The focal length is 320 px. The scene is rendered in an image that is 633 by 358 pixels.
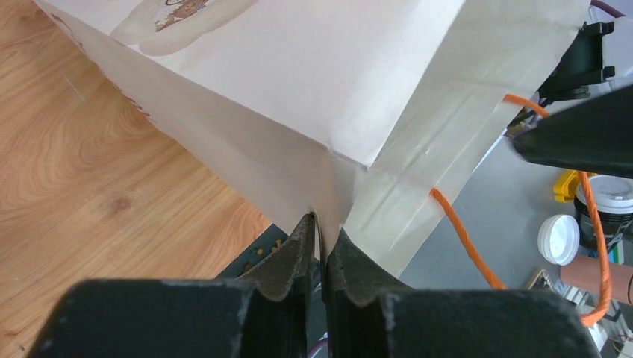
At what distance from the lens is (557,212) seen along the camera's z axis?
0.616 meters

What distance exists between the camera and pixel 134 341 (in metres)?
0.030

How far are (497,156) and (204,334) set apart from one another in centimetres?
57.6

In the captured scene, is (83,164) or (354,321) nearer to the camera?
(354,321)

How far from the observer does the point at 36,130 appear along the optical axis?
262 mm

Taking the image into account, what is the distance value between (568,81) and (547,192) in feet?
0.916

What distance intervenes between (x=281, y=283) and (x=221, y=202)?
0.905ft

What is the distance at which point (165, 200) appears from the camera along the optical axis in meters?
0.309

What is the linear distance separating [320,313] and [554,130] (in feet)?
1.126

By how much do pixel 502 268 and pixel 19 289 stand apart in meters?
0.635

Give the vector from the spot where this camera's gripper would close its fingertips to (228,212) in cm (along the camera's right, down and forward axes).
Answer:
(-9.7, 1.4, 18.8)

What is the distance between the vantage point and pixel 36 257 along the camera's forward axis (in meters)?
0.269

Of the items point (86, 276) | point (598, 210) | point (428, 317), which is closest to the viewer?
point (428, 317)

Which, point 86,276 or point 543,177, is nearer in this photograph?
point 86,276

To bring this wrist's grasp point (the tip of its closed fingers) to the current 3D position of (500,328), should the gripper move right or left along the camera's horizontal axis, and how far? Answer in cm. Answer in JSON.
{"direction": "right", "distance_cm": 1.9}

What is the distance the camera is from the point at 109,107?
0.283 metres

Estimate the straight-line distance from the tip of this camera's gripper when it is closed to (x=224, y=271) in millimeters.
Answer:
243

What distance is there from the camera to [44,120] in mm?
263

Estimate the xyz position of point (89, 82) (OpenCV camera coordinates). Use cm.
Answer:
(-20.1, -8.6, 27.5)

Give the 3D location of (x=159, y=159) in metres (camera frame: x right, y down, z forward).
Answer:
(-0.155, -0.022, 0.304)

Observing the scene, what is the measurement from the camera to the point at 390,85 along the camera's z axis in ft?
0.252

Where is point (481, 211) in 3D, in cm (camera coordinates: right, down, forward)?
(25.4, 4.7, 51.5)

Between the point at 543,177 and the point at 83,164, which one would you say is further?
the point at 543,177

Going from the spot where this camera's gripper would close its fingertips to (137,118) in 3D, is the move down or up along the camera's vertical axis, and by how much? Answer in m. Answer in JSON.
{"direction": "up", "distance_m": 0.076}

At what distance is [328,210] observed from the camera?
10.6 cm

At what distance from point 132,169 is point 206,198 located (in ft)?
0.233

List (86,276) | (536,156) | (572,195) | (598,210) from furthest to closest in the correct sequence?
(572,195) > (598,210) > (86,276) > (536,156)
